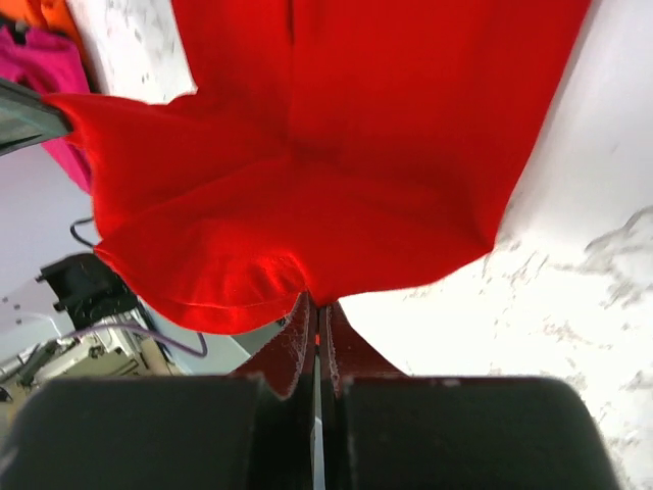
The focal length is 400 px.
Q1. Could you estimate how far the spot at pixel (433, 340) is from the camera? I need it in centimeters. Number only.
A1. 25.0

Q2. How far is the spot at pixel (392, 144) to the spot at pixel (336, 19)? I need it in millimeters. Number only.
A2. 62

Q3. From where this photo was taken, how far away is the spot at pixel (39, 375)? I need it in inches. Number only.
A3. 49.9

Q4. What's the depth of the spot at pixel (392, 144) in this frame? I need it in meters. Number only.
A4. 0.191

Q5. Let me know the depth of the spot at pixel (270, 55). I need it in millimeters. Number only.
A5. 223

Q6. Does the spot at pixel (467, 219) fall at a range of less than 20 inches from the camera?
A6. yes

